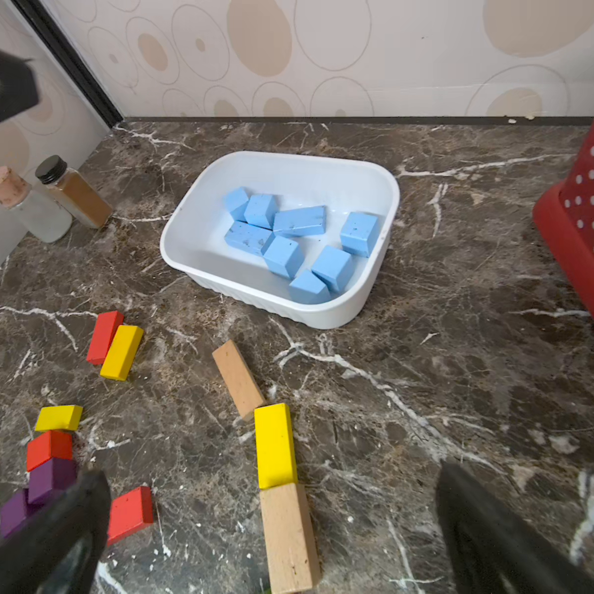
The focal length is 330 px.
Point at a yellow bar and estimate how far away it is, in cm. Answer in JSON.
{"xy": [272, 417], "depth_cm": 29.5}
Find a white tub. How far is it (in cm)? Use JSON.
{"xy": [341, 184], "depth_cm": 36.6}
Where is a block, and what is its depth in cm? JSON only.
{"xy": [120, 357], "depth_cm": 38.5}
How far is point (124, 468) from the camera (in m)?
0.333
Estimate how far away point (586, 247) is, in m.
0.252
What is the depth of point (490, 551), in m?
0.073
